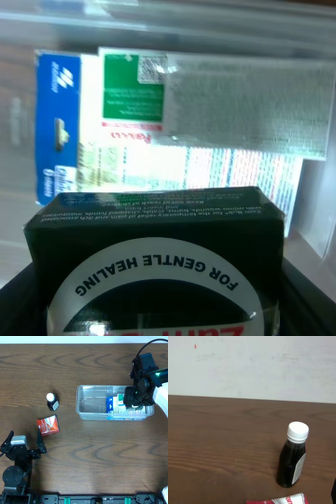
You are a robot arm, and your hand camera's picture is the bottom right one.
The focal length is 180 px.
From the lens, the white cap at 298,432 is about 25.3 centimeters away.
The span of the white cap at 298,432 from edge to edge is 3.0 centimeters.
